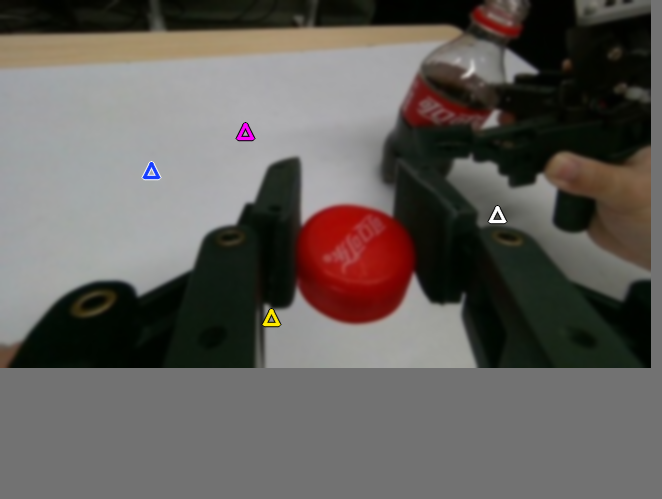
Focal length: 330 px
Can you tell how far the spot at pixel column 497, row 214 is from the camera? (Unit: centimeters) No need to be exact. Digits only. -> 32
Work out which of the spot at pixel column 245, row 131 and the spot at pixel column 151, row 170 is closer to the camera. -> spot at pixel column 151, row 170
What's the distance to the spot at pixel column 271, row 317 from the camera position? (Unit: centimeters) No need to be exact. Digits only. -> 21
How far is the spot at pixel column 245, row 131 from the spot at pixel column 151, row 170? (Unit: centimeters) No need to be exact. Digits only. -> 9
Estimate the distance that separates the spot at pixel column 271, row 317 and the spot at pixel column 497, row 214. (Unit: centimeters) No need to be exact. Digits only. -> 23
